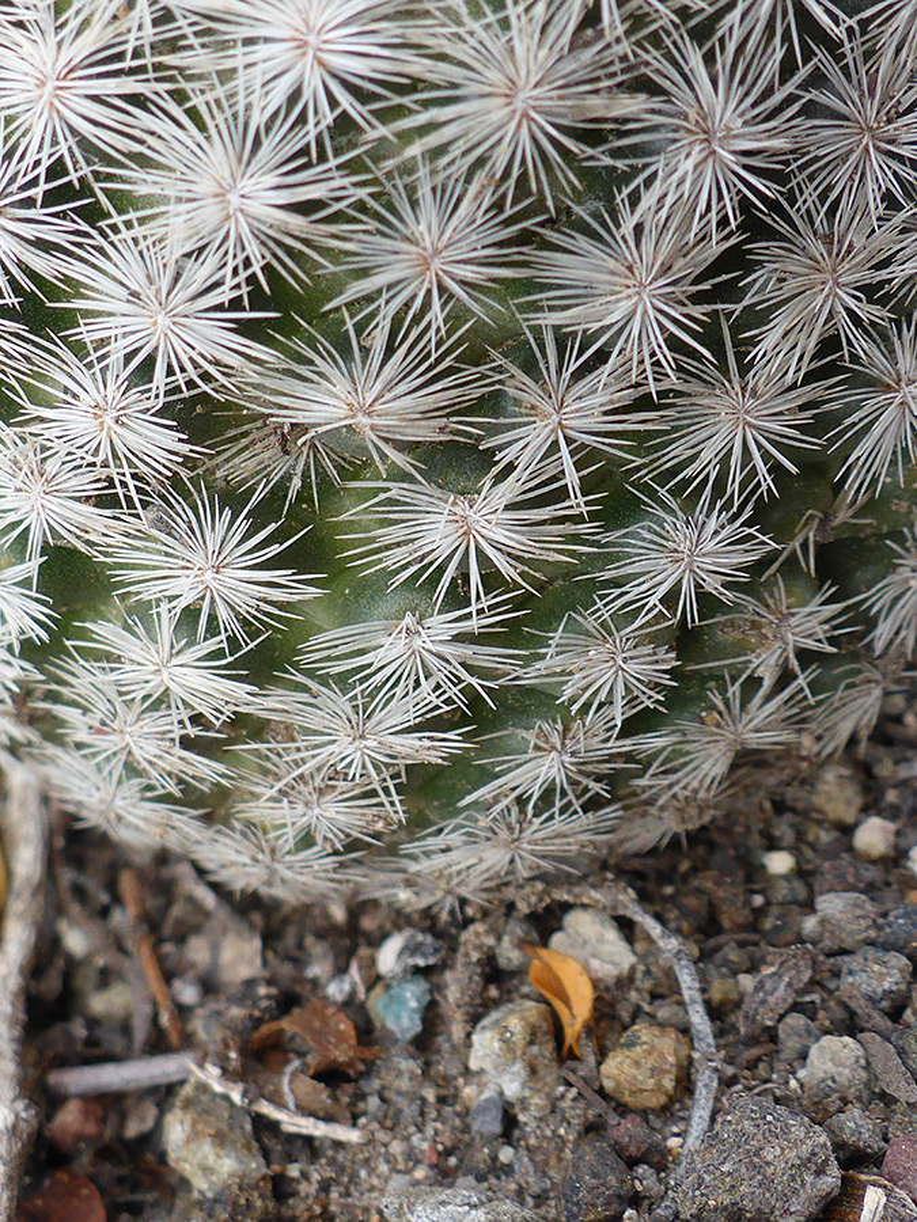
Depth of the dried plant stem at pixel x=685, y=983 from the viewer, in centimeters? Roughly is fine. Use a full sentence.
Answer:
In camera coordinates, the dried plant stem at pixel x=685, y=983 has a depth of 11 centimeters.
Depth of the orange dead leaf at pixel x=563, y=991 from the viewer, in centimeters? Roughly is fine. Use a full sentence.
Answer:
In camera coordinates, the orange dead leaf at pixel x=563, y=991 has a depth of 11 centimeters.
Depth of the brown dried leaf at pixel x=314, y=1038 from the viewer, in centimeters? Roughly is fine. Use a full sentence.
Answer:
In camera coordinates, the brown dried leaf at pixel x=314, y=1038 has a depth of 12 centimeters.
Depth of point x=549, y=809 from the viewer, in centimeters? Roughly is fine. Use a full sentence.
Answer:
In camera coordinates, point x=549, y=809 has a depth of 11 centimeters.
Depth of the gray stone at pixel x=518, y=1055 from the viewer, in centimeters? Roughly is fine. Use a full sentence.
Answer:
In camera coordinates, the gray stone at pixel x=518, y=1055 has a depth of 11 centimeters.
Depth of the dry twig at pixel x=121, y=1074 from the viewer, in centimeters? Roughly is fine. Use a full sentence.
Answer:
In camera coordinates, the dry twig at pixel x=121, y=1074 has a depth of 12 centimeters.
